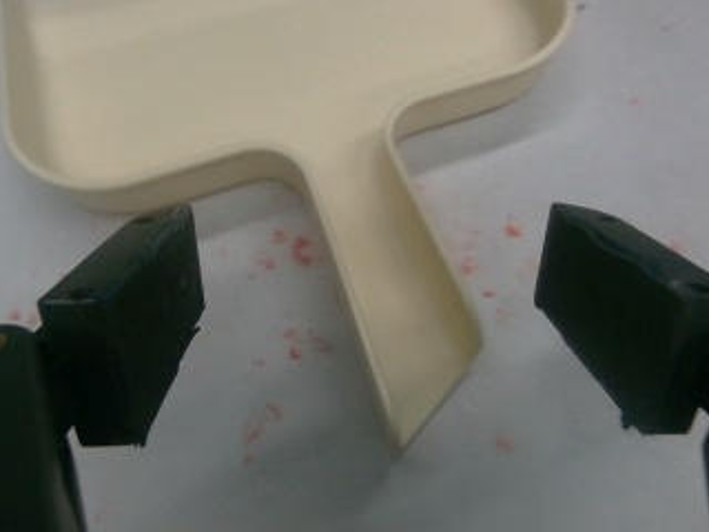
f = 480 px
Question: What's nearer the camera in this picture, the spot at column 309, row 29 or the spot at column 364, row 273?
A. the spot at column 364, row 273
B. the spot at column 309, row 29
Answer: A. the spot at column 364, row 273

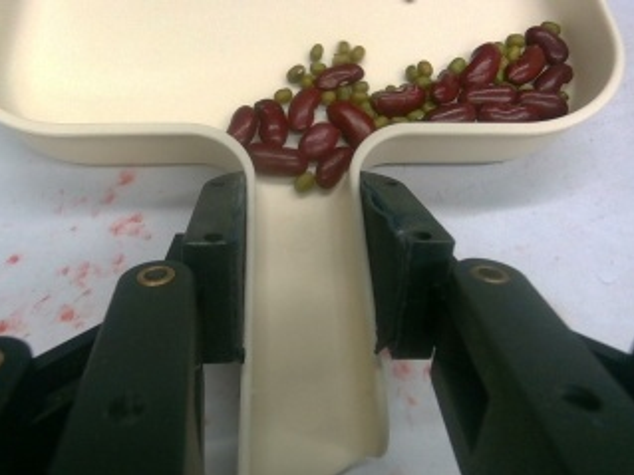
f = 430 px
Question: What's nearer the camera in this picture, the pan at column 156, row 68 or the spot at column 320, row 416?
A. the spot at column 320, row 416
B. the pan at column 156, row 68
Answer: A. the spot at column 320, row 416

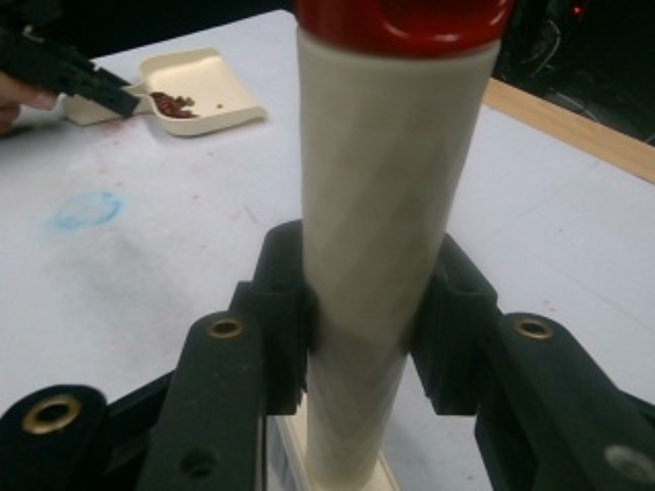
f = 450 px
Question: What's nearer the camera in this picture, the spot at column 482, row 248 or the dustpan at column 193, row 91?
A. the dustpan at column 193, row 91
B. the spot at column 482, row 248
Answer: B. the spot at column 482, row 248

